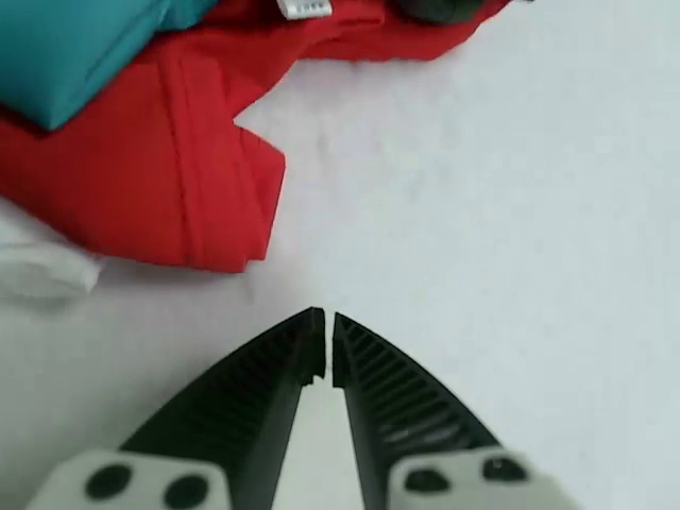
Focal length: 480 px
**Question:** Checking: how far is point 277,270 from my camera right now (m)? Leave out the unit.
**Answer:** 0.16

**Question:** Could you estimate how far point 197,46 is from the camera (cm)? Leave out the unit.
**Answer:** 14

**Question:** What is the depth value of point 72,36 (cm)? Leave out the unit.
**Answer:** 10

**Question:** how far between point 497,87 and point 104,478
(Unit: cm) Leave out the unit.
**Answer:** 18

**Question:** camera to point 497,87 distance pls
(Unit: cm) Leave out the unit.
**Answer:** 19

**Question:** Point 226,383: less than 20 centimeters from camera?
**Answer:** yes

